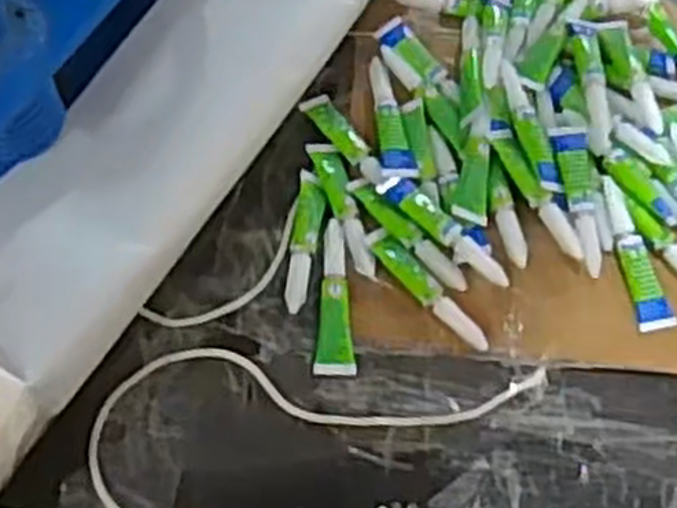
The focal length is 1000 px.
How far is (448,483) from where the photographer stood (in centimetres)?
49.8

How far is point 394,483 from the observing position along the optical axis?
1.642 ft

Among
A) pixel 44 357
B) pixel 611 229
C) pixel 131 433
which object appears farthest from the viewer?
pixel 611 229

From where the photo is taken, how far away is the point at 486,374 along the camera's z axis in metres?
0.524

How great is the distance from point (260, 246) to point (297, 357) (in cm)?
6.5

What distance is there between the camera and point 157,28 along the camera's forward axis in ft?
1.585

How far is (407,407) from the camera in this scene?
51.2 centimetres

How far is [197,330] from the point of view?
0.514 metres

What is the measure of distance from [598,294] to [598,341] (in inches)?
0.96

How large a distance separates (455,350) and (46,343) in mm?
207

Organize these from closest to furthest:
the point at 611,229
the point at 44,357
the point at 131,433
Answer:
the point at 44,357, the point at 131,433, the point at 611,229

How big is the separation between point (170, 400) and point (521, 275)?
191 mm

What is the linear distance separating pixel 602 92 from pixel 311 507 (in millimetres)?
272

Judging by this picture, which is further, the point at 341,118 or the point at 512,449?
the point at 341,118

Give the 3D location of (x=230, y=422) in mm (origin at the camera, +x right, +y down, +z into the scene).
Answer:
(-54, 82, 501)

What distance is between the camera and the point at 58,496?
47.3 centimetres

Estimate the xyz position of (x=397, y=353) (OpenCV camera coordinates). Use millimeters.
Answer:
(29, 49, 520)

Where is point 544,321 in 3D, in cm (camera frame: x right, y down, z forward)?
(10.5, 3.3, 53.1)

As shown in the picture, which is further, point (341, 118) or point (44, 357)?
point (341, 118)

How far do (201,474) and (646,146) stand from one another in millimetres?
295

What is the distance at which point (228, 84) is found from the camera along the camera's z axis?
1.602ft

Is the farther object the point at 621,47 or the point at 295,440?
the point at 621,47

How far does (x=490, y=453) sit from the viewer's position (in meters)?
0.506
